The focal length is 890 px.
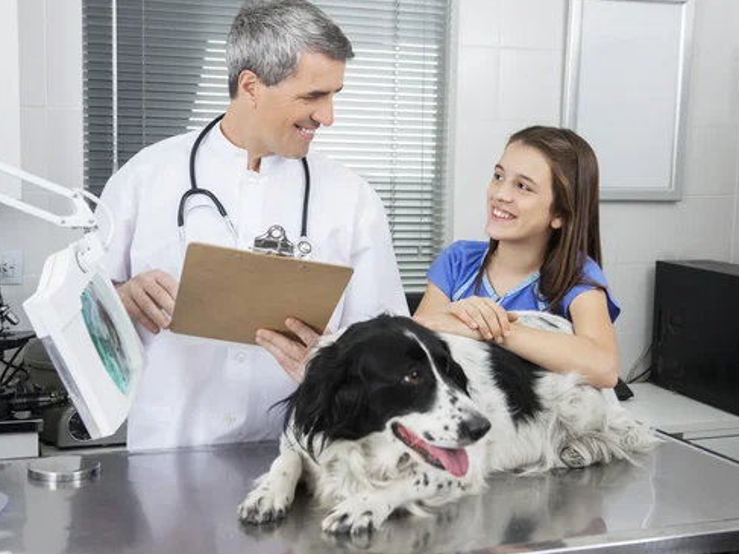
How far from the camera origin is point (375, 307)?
184 centimetres

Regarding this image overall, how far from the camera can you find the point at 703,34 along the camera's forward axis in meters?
3.35

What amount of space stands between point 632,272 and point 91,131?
2015 mm

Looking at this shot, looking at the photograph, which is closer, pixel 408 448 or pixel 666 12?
pixel 408 448

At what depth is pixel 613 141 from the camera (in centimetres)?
328

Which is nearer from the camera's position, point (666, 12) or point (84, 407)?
point (84, 407)

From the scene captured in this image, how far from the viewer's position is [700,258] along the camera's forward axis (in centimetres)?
347

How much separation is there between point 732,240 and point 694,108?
54 centimetres

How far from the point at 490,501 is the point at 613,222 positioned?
220 centimetres

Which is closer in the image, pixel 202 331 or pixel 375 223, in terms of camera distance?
pixel 202 331

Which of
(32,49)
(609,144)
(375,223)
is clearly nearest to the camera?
(375,223)

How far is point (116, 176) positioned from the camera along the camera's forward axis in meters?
1.83

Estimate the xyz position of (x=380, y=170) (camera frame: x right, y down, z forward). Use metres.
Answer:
(0.04, -0.39, 3.25)

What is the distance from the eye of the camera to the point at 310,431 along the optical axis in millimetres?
1307

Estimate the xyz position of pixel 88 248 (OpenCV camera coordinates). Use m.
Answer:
(-0.36, -0.04, 1.13)

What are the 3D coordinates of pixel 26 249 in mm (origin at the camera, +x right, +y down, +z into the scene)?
(-1083, -86, 2798)

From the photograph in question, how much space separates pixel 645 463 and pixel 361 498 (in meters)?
0.58

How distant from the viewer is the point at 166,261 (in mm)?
1781

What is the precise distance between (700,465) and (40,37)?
225cm

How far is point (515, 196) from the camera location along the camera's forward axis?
1.76 metres

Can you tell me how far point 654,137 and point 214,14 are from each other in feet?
5.47

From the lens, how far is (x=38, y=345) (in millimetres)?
2614

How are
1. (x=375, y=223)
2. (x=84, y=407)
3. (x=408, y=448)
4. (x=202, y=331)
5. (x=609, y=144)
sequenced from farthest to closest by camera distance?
(x=609, y=144)
(x=375, y=223)
(x=202, y=331)
(x=408, y=448)
(x=84, y=407)
